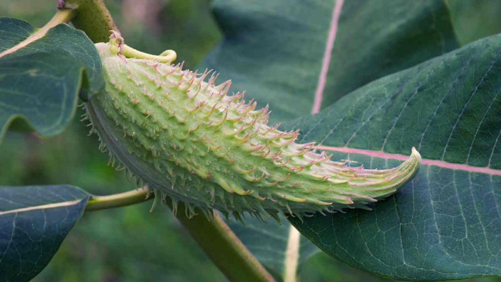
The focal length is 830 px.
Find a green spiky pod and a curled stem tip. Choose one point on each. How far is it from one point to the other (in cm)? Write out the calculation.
Green spiky pod: at (221, 145), depth ≈ 23.4 cm
Curled stem tip: at (137, 53), depth ≈ 24.4 cm
Offset in the image plane ≈ 3.7 cm
Depth offset = 24.4 − 23.4 = 1.0 cm
Distance = √(offset in the image plane² + depth offset²) = √(3.7² + 1.0²) = 3.8 cm
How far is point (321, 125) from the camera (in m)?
0.29
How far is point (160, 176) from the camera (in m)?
0.24
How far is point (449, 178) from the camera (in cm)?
25.6
